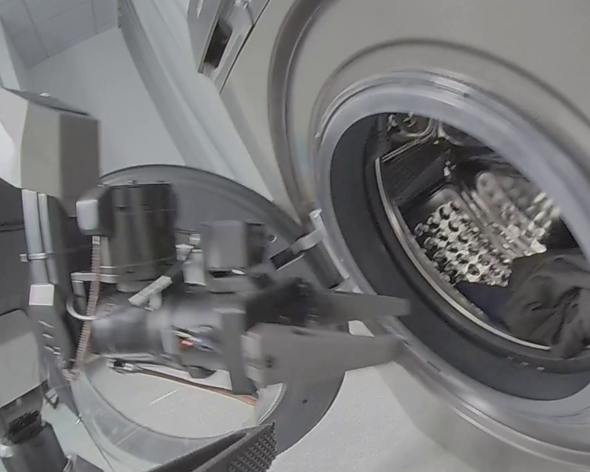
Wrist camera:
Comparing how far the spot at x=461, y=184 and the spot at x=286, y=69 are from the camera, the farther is the spot at x=461, y=184.
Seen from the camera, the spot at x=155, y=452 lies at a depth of 49.7 cm.
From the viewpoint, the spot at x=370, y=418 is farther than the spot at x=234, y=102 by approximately 33.2 cm.
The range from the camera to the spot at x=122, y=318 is 23.9 cm.
